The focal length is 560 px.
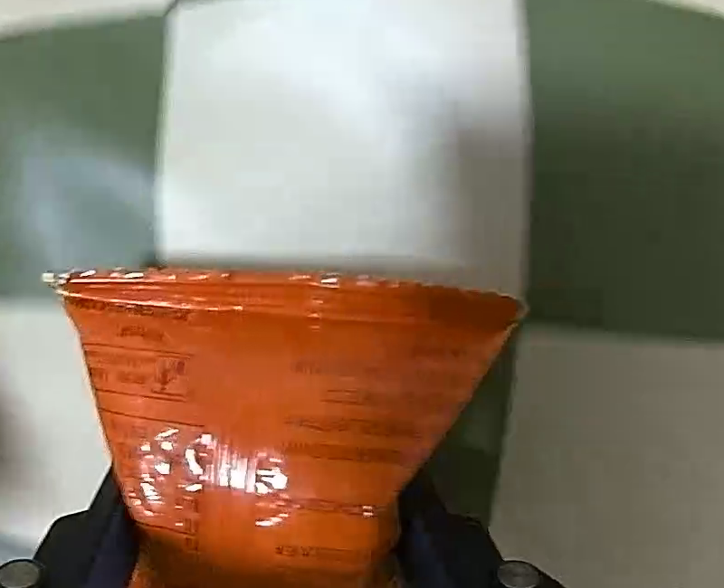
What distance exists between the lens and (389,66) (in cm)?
10.2

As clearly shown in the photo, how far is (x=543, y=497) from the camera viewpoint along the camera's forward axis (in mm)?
112

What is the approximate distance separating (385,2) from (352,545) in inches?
3.91

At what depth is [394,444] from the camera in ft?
0.27

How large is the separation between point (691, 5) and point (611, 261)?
0.201ft

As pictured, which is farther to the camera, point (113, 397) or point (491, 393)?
point (491, 393)

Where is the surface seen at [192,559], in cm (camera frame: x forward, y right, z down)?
(8.3, -2.7, 4.4)

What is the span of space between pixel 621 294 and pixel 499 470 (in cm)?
4.4

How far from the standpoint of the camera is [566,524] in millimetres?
112

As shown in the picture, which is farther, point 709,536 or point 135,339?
point 709,536

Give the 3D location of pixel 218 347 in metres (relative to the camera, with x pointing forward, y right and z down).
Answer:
(0.078, -0.020, 0.008)

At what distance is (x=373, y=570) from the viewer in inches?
3.36

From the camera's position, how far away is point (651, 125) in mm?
100

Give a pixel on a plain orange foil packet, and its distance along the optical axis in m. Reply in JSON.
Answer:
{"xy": [270, 395], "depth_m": 0.079}

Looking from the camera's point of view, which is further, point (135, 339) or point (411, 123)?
point (411, 123)

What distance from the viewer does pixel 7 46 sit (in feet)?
0.34

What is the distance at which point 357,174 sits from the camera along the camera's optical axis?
0.10 m

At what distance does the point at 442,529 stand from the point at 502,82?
0.266 feet
